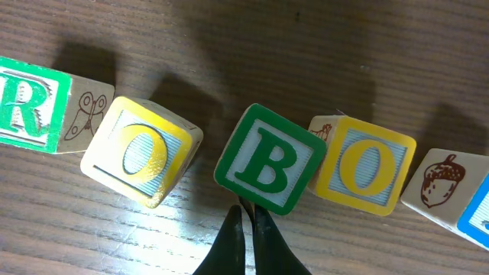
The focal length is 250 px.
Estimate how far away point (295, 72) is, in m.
0.113
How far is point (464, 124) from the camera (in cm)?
11.7
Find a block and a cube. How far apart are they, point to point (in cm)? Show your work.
Block: at (270, 160), depth ≈ 8.0 cm
Cube: at (55, 102), depth ≈ 8.1 cm
Gap in the image plane ≈ 7.3 cm
Depth gap = 8.1 − 8.0 = 0.1 cm
Total distance = √(gap in the image plane² + depth gap²) = √(7.3² + 0.1²) = 7.3 cm
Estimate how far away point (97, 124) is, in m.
0.103
